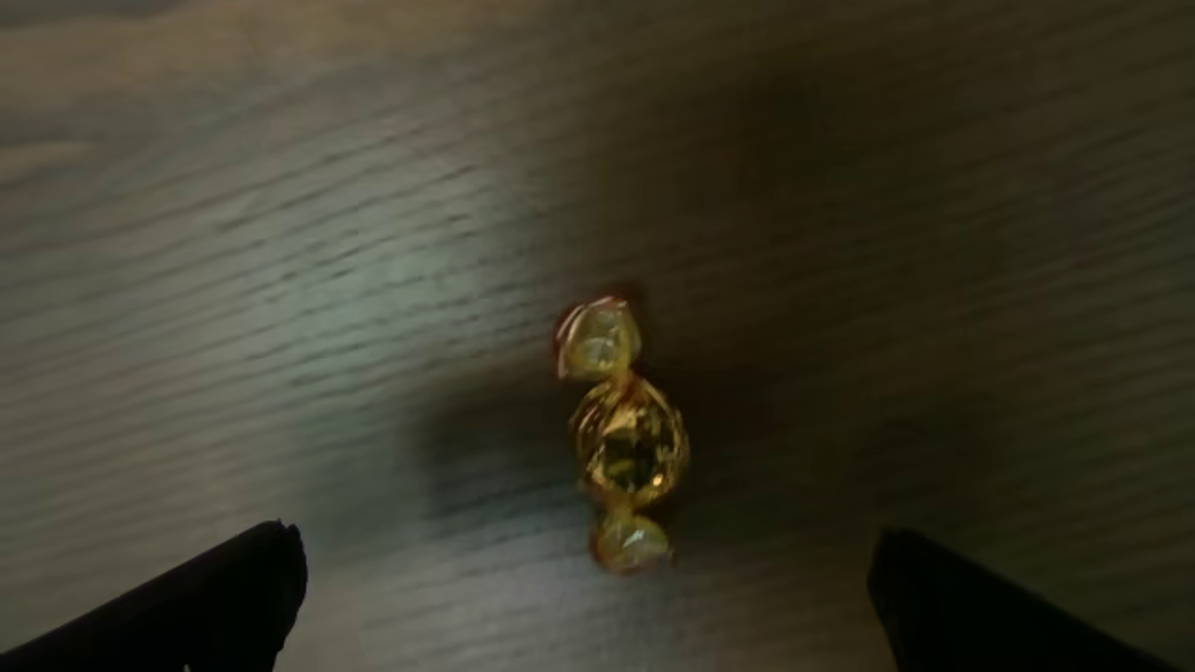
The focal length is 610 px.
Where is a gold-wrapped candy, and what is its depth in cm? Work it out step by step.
Location: (628, 428)
Endpoints: (602, 300), (652, 564)
Apparent span = √((652 - 602)² + (564 - 300)²) = 269 px
Actual span ≈ 5.3 cm
Distance from the camera = focal length · actual span / apparent span = 610 · 5.3 / 269 = 12.0 cm
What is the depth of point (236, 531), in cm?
12.6
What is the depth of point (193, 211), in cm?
11.5
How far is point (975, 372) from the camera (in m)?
0.126
